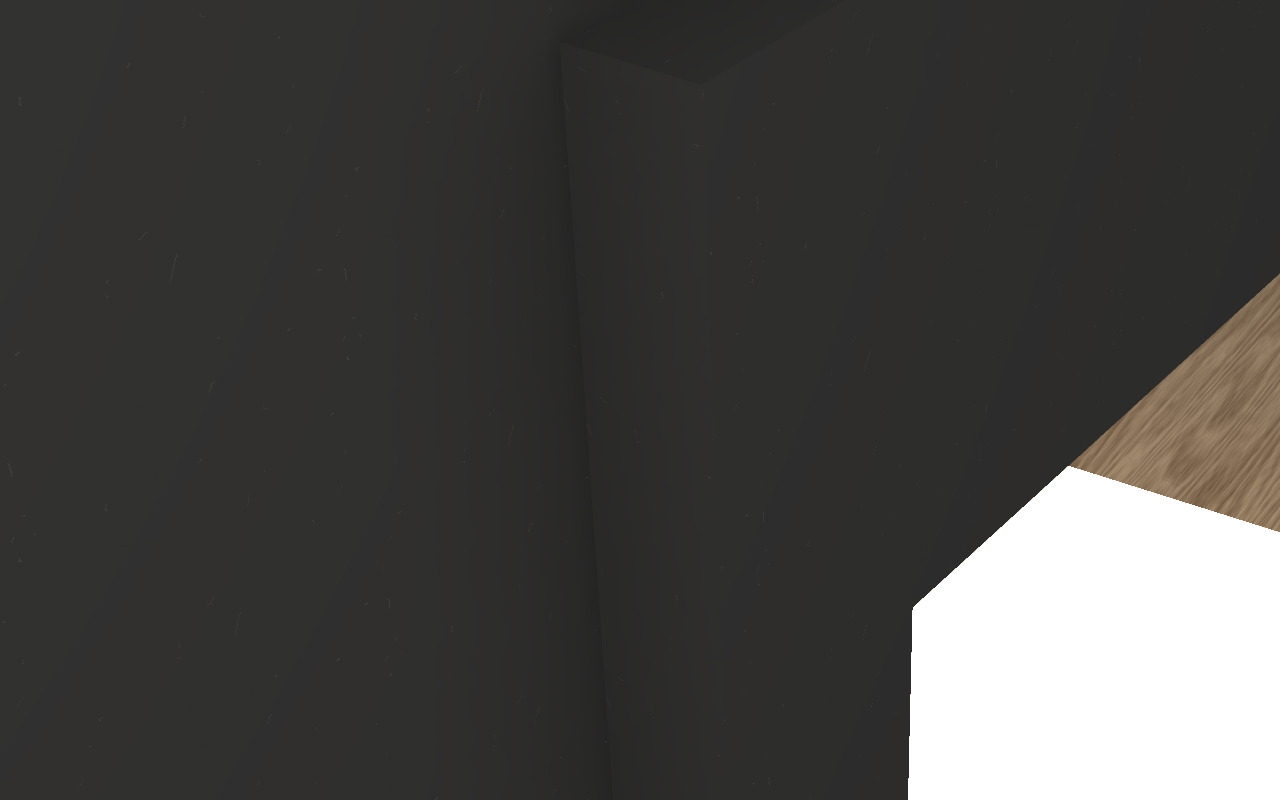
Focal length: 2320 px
1. From the camera's point of view, which is nearer: the point at column 648, row 665 or the point at column 173, row 358? Reply in plain English.
The point at column 173, row 358, by the look of it.
2. Range to the point at column 679, row 22? I need it in cm. Tell me briefly.
Around 32.6 cm.
3. Along the viewing direction, how far away is the point at column 887, row 754? I need it in cm. Answer in a sentence.
It's 42.3 cm away.
4. How far does the point at column 1130, row 107 lie from the point of view of this shot? I need it in cm. Answer in a sentence.
It's roughly 47.9 cm from the lens.
